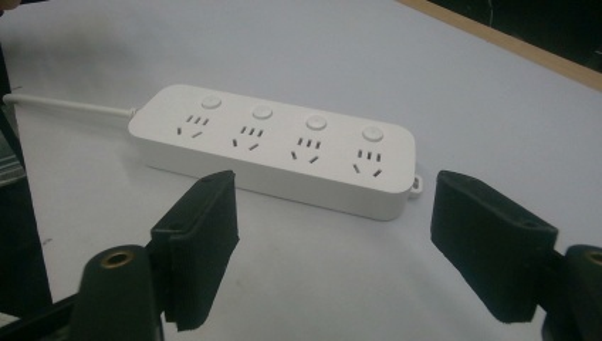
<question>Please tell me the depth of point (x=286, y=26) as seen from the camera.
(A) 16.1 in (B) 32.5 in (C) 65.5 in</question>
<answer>A</answer>
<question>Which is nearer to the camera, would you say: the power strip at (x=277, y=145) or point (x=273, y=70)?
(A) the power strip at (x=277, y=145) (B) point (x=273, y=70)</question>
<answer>A</answer>
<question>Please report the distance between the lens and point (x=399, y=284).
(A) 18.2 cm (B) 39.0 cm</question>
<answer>A</answer>
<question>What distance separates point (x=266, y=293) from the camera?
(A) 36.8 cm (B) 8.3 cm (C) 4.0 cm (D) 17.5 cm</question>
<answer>D</answer>
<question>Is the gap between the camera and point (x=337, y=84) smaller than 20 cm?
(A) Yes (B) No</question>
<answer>B</answer>
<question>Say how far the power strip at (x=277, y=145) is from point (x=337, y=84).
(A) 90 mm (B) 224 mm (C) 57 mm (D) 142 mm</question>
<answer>D</answer>
